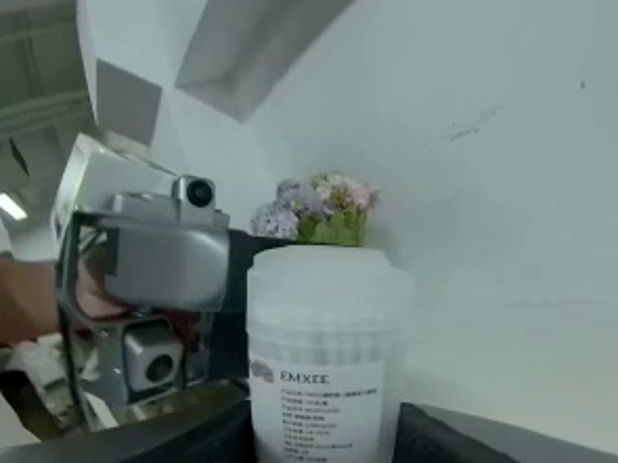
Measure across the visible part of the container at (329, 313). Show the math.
Actual span ≈ 4.2 cm
Opposite edges: (250, 388), (399, 388)
Apparent span = 399 − 250 = 149 px
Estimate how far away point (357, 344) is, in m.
0.08
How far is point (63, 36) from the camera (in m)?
1.79
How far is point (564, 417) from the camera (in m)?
0.23
